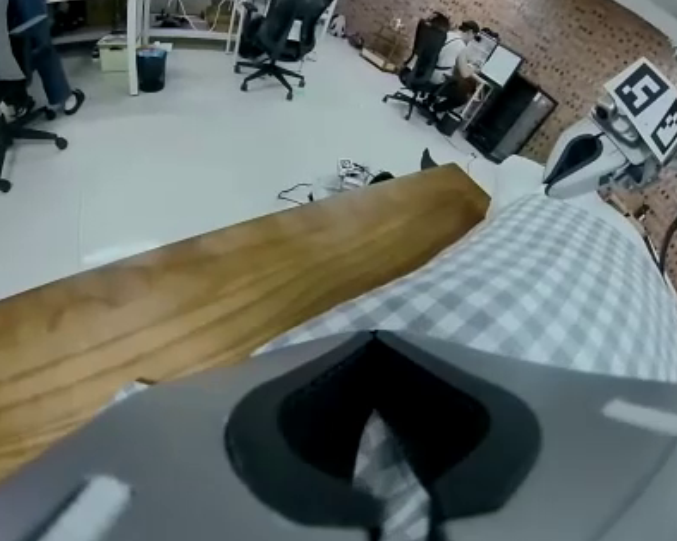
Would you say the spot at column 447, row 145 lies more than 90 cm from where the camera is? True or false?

true

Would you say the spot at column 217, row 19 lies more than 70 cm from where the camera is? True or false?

true

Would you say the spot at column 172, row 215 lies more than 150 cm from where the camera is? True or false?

false

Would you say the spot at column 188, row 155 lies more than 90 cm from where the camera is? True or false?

true

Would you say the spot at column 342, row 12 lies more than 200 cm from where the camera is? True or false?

true

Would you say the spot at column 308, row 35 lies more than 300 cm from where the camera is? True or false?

false

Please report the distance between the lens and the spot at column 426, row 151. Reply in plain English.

As far as I can tell, the spot at column 426, row 151 is 132 cm from the camera.

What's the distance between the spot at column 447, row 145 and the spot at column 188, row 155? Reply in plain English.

The straight-line distance between the spot at column 447, row 145 and the spot at column 188, row 155 is 227 cm.

